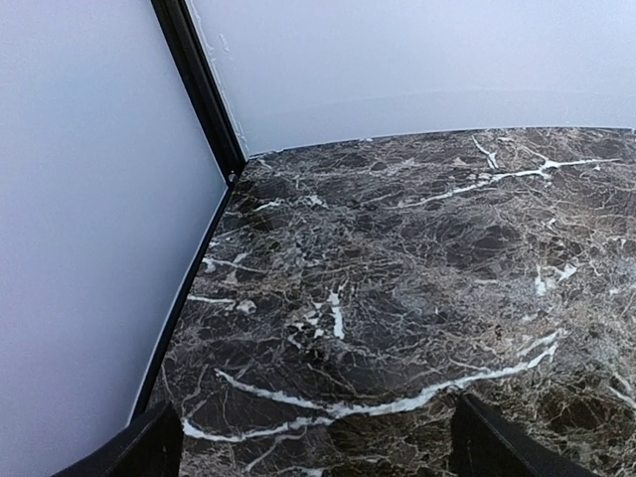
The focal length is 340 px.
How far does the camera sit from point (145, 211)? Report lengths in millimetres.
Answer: 300 millimetres.
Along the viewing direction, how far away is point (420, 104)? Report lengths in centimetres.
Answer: 38.9 centimetres.
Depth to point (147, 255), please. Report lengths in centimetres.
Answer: 29.2 centimetres.
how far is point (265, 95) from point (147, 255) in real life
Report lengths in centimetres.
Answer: 25.2 centimetres.
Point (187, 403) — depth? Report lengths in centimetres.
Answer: 20.4 centimetres.
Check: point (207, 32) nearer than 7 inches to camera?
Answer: No.
